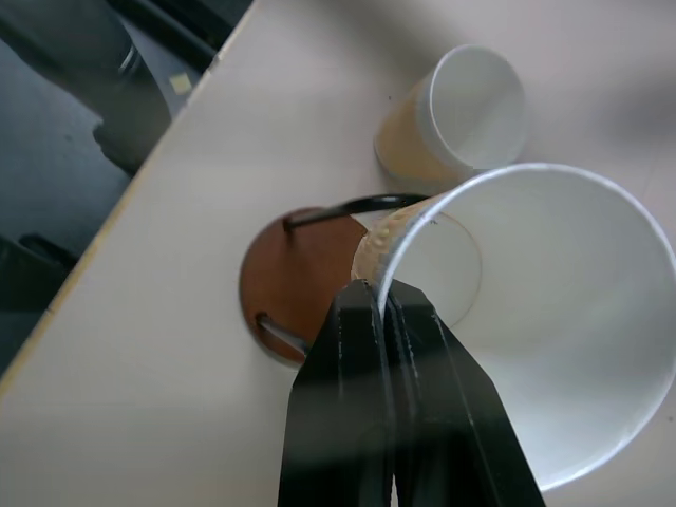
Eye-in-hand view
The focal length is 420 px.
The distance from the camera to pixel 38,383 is 0.234 m.
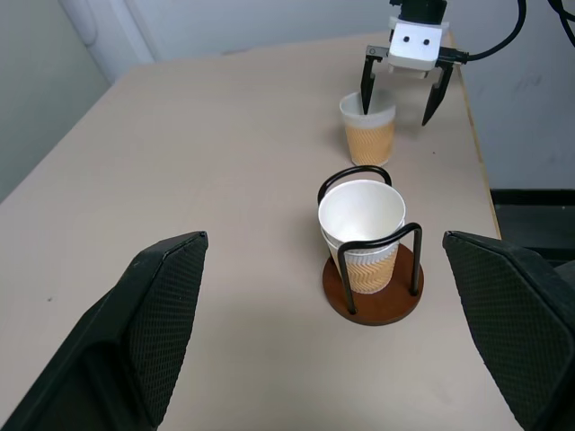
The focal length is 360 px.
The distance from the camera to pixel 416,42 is 0.367 m.
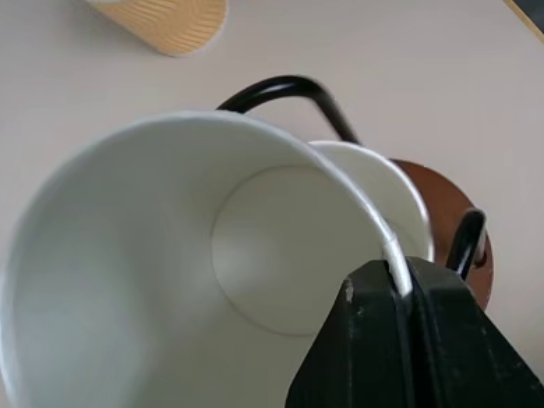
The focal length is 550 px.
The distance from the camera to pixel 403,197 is 0.180 m.
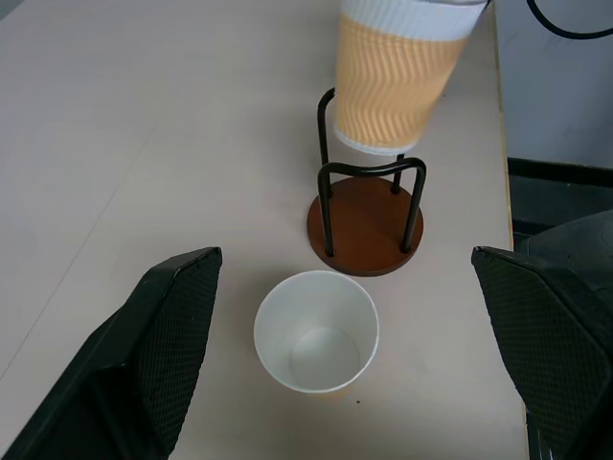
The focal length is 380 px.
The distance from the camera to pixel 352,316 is 0.264 m.
